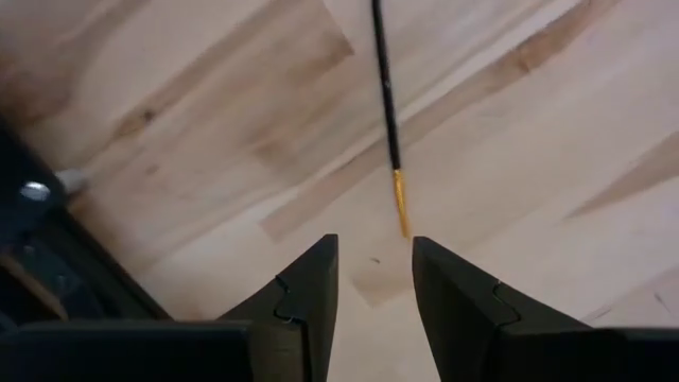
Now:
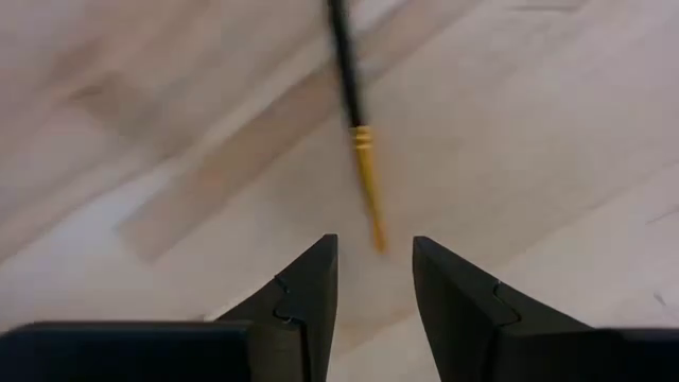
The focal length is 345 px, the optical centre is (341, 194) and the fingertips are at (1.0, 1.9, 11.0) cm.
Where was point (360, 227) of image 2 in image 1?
[393, 224]
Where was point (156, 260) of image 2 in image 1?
[278, 242]
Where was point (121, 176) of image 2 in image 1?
[268, 194]
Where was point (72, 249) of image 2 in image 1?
[232, 236]
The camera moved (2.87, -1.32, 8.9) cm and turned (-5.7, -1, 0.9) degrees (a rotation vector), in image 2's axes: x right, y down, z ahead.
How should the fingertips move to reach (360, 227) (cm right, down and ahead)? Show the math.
In image 1: (393, 224)
Lens distortion: small
Corrected for the turn = (393, 224) rotated by (5.7, 1, -0.9) degrees = (399, 189)
Disparity in x = 399 - 360 = 39 px
Pixels from centre = 399 - 341 = 58 px
Depth = (focal length · move right - pixels from centre · move ahead) / disparity = (345 · 2.87 - 58 · 8.9) / 39 = (990.15 - 516.2) / 39 = 473.95 / 39 = 12.2 cm
Right of the camera = (x - centre x) · depth / focal length = (360 - 341) · 12.2 / 345 = 0.7 cm
Down from the camera = (y - centre y) · depth / focal length = (227 - 194) · 12.2 / 345 = 1.2 cm
Offset = (right, down, depth) - fingertips = (0.7, 1.2, 12.2) - (1.0, 1.9, 11.0) = (-0.3, -0.7, 1.2) cm
Between the fingers? maybe
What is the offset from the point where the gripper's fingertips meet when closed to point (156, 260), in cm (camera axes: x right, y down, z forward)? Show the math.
In image 1: (278, 242)
Lens distortion: small
Corrected for the turn = (278, 242) rotated by (5.7, 1, -0.9) degrees = (285, 208)
Disparity in x = 285 - 156 = 129 px
Pixels from centre = 285 - 341 = -56 px
Depth = (focal length · move right - pixels from centre · move ahead) / disparity = (345 · 2.87 - (-56) · 8.9) / 129 = (990.15 - (-498.4)) / 129 = 1488.55 / 129 = 11.5 cm
Right of the camera = (x - centre x) · depth / focal length = (156 - 341) · 11.5 / 345 = -6.2 cm
Down from the camera = (y - centre y) · depth / focal length = (260 - 194) · 11.5 / 345 = 2.2 cm
Offset = (right, down, depth) - fingertips = (-6.2, 2.2, 11.5) - (1.0, 1.9, 11.0) = (-7.2, 0.3, 0.5) cm
Between the fingers? no
